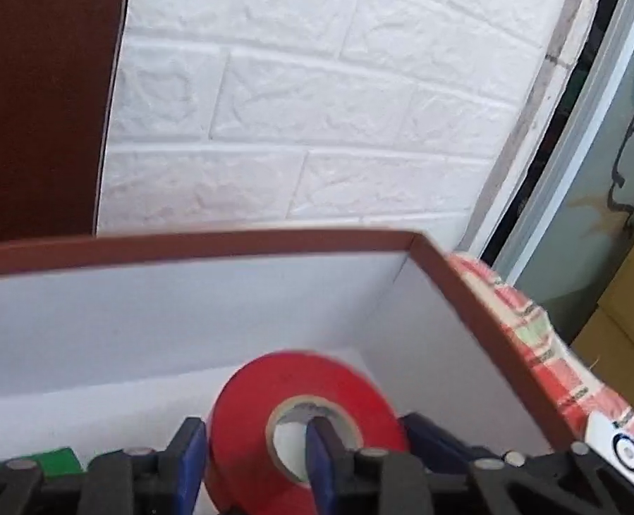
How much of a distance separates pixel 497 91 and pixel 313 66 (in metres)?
0.255

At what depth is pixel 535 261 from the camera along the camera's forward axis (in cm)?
83.9

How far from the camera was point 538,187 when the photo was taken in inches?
27.52

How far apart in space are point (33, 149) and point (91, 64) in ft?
0.197

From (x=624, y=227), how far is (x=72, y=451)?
121.1 cm

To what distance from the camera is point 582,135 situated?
64.2cm

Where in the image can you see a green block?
(57, 463)

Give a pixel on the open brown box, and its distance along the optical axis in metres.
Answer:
(156, 249), 0.233 metres

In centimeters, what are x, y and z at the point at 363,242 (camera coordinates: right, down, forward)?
(2.7, -0.9, 30.0)

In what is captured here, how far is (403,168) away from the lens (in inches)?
20.71

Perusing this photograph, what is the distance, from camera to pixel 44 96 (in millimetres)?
257

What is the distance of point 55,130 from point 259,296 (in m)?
0.154

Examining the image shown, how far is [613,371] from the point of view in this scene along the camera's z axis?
3.637 ft

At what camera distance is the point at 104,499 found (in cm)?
7.3

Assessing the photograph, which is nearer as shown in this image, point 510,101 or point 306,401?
point 306,401

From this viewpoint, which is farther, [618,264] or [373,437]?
[618,264]

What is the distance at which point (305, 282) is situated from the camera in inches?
11.68

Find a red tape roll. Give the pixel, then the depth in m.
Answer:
(247, 436), 0.149 m

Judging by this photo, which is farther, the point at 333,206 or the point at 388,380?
the point at 333,206

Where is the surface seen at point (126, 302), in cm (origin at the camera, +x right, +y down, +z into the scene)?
(-9.2, 2.1, 24.2)
